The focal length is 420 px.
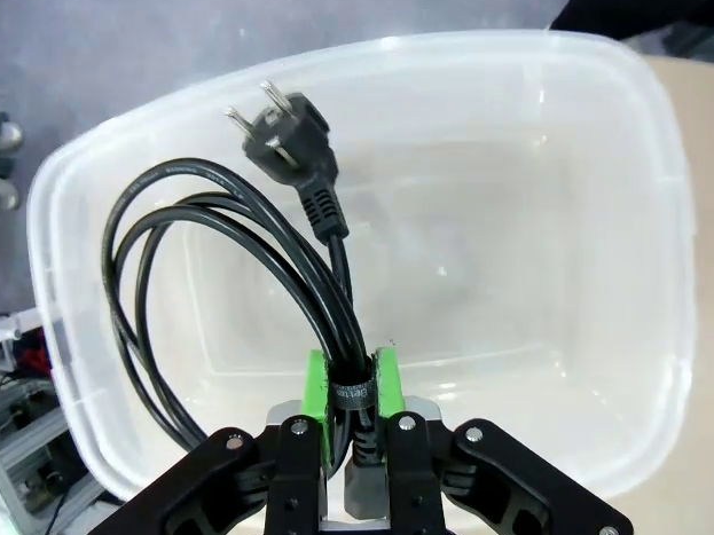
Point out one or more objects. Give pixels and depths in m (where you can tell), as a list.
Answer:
- two-pin plug (296,123): 0.137 m
- clear bin (471,47)
- coiled cable (336,253)

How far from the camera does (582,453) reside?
27.0cm

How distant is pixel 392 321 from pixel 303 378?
0.079 meters

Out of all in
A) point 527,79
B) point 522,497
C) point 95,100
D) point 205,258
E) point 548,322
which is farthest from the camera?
point 95,100

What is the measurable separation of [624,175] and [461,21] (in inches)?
41.05

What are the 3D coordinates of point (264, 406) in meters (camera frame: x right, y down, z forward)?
(-0.072, 0.107, 0.303)

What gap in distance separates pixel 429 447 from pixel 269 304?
0.206m

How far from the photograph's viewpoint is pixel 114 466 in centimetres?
20.5

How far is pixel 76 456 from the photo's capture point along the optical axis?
4.091ft

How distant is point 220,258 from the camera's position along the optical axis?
0.285 m

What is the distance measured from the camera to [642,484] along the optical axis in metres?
0.265

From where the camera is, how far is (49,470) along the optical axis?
126.5cm

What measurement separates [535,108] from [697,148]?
13.7 centimetres

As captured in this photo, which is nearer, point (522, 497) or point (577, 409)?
point (522, 497)

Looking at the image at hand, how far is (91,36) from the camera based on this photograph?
4.067 feet

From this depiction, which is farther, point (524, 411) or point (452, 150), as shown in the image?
point (524, 411)

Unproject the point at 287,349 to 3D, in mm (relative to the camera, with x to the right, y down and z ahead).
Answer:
(-50, 59, 289)

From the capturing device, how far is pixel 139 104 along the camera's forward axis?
4.080 ft
